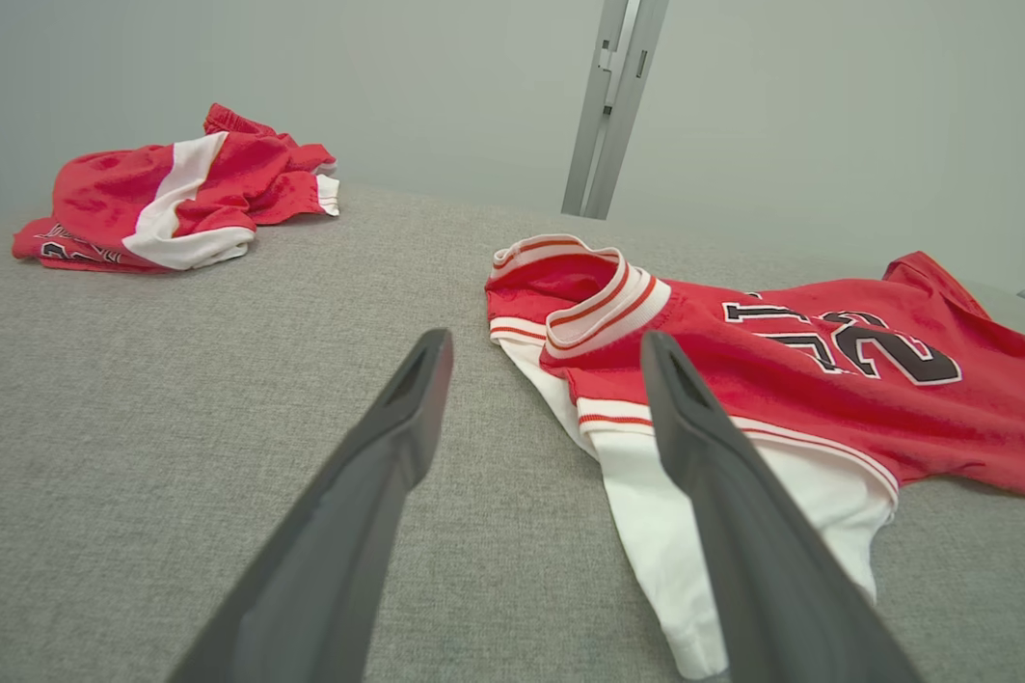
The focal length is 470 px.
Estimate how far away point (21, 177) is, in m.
0.69
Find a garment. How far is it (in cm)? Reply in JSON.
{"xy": [157, 192], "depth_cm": 30.1}
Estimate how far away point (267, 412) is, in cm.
20.9
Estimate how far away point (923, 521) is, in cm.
22.2
